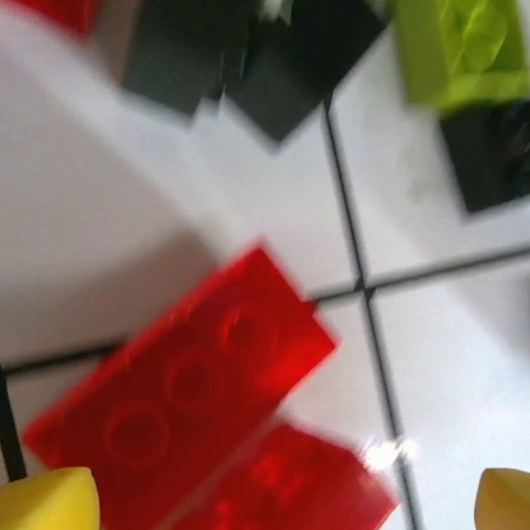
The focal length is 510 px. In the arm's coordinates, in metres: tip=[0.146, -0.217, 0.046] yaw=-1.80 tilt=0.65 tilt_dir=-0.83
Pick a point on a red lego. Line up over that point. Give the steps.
Red lego: at (180, 398)
Going straight down, the gripper lands at: (223, 449)
Error right in the picture ≈ -0.016 m
Error up in the picture ≈ 0.016 m
Picture right, in the arm's axes = (cos(yaw), sin(yaw)) = (cos(-1.80), sin(-1.80)) = (-0.227, -0.974)
Picture up, in the arm's axes = (-sin(yaw), cos(yaw)) = (0.974, -0.227)
Move = error right × picture right + error up × picture up = -0.016 × (-0.227, -0.974) + 0.016 × (0.974, -0.227) = (0.019, 0.012) m
Goal = tip + move = (0.146, -0.217) + (0.019, 0.012) = (0.165, -0.205) m
Distance to move = √(0.019² + 0.012²) = 0.022 m
Already lined up (within 0.02 m)? 0.022 ≥ 0.02, so no
